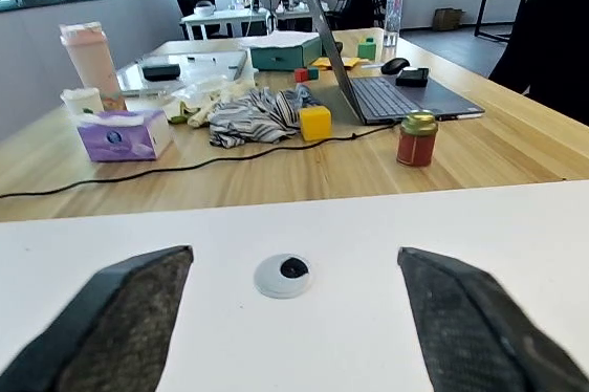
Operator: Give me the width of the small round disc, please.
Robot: I'd say 0.055m.
